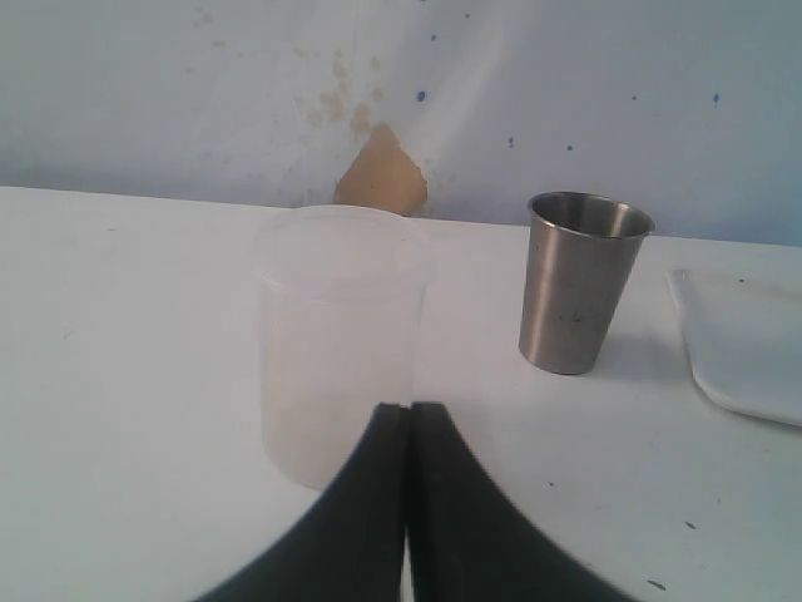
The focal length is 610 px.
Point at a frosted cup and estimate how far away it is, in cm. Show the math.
Pixel: (340, 340)
Edges: (259, 350), (416, 344)
Size in pixels = sqrt((416 - 259)^2 + (350 - 344)^2) = 157 px
True size ≈ 8.2 cm
Distance = focal length * true size / size in pixels = 610 * 8.2 / 157 = 31.9 cm
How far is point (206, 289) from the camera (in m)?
0.556
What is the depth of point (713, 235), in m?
0.802
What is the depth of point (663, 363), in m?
0.498
